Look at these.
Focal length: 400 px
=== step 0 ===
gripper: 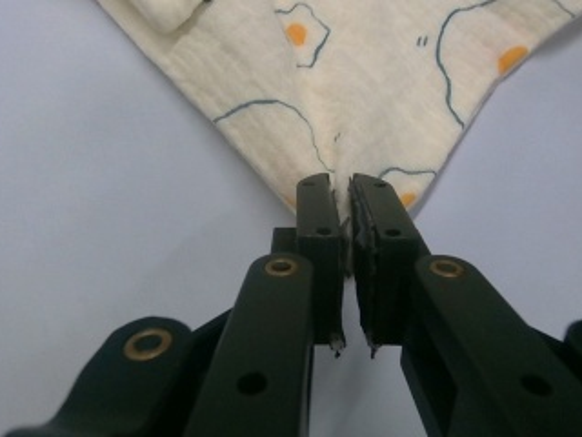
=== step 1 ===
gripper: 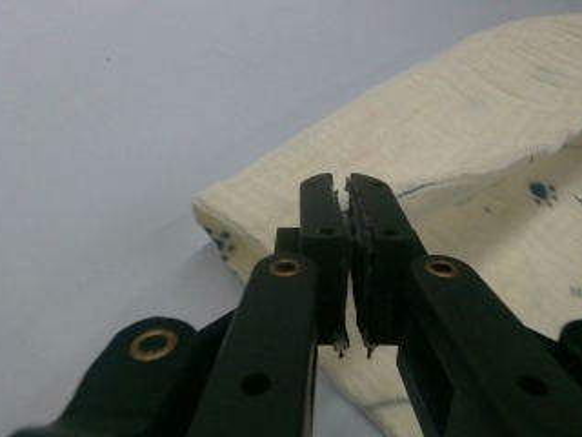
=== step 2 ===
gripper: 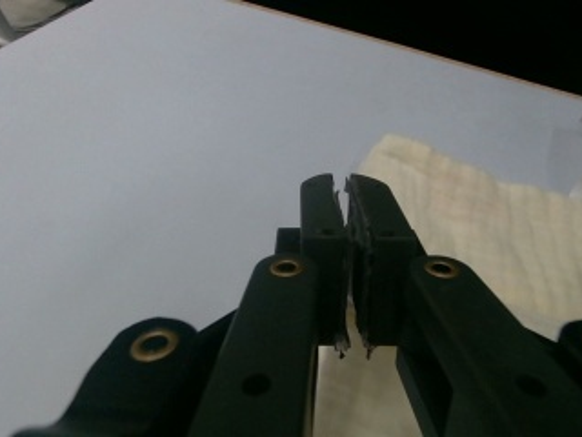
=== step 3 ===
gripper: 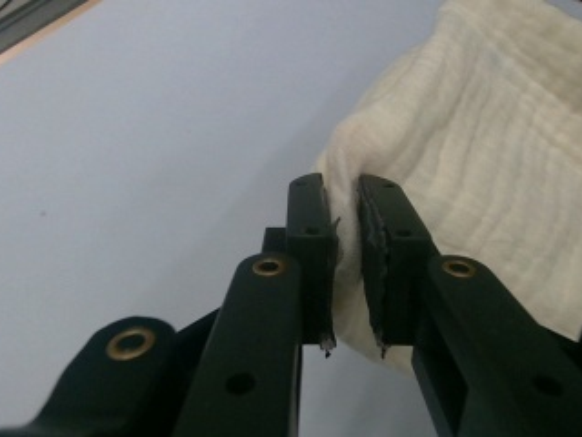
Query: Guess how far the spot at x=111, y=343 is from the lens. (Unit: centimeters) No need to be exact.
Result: 6 centimeters
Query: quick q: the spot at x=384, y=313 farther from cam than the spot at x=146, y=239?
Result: no
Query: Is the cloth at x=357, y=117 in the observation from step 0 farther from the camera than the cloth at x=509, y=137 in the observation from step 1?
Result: no
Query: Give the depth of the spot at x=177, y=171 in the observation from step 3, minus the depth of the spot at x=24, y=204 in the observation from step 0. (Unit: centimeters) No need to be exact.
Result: 11 centimeters
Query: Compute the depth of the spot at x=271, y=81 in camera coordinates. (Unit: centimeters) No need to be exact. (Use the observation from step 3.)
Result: 26 centimeters
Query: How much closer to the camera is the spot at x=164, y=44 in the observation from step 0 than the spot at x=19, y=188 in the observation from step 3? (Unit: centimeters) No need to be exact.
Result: 9 centimeters
